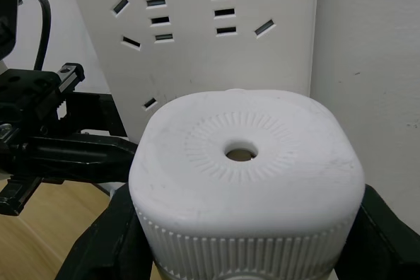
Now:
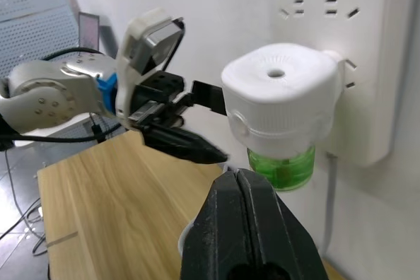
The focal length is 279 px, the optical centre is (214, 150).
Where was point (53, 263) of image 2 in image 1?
out of view
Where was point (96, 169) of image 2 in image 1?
out of view
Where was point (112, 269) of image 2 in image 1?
out of view
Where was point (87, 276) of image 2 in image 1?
out of view
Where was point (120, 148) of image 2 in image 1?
out of view
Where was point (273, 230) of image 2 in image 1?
on the gripper
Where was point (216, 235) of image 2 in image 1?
on the gripper
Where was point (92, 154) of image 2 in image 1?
out of view
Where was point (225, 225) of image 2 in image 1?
on the gripper
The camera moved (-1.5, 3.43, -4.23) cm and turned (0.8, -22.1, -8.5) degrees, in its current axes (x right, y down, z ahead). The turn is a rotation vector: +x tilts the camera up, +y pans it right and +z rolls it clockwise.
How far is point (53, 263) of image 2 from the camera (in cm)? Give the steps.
Same point in image 1: out of view, so can't triangulate
Depth by eye ≈ 46.1 cm
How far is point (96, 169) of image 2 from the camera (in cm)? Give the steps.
Same point in image 1: out of view, so can't triangulate
Depth by eye ≈ 64.2 cm
